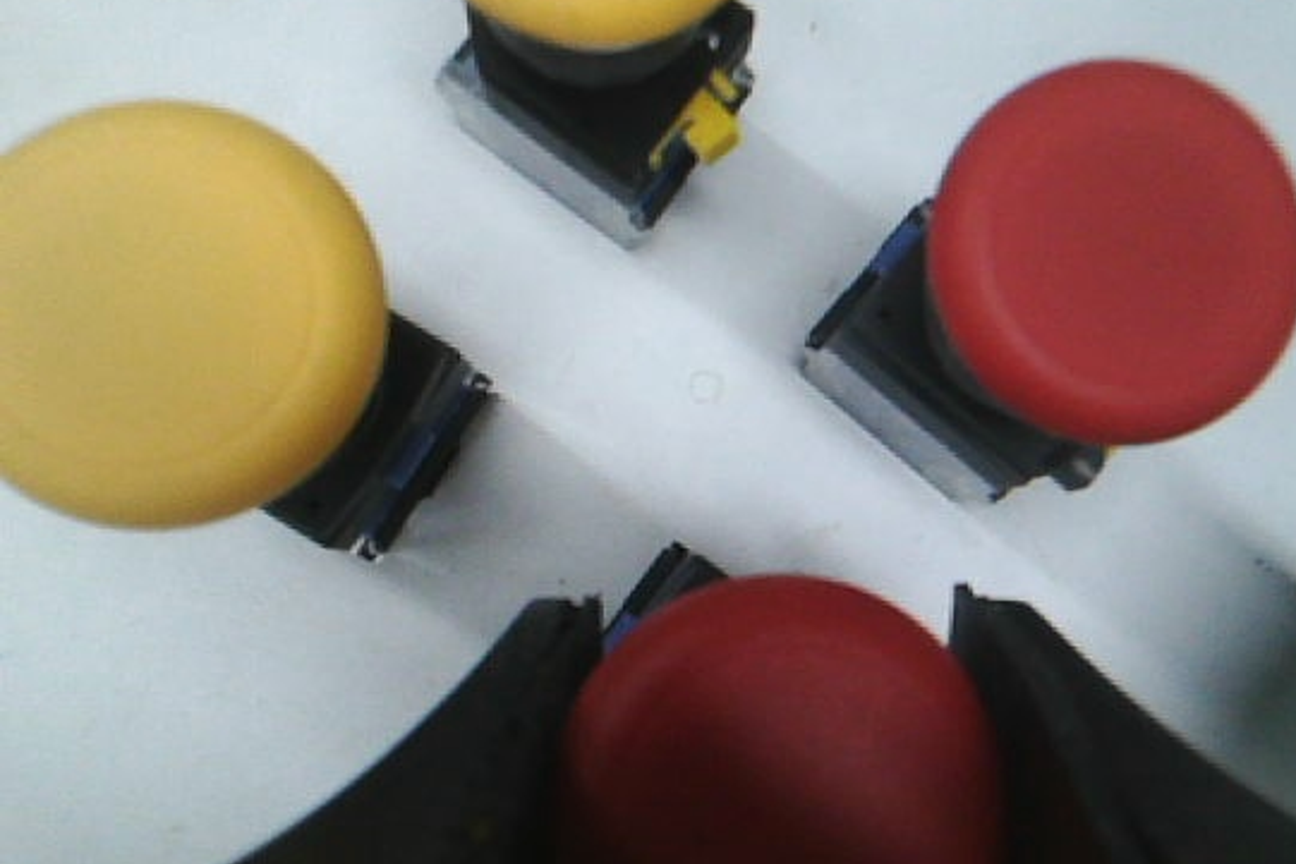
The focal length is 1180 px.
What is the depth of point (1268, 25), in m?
0.209
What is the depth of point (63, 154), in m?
0.106
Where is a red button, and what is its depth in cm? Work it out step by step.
Position in the image: (1119, 252)
Opposite edges: (1118, 61), (1118, 441)
Span in the image = 441 − 61 = 380 px
True span ≈ 3.9 cm
Distance = focal length × true span / span in the image = 1180 × 3.9 / 380 = 12.1 cm
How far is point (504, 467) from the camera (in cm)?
18.3
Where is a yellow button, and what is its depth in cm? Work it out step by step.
Position in the image: (195, 312)
Opposite edges: (194, 106), (194, 520)
Span in the image = 520 − 106 = 414 px
True span ≈ 3.8 cm
Distance = focal length × true span / span in the image = 1180 × 3.8 / 414 = 10.8 cm
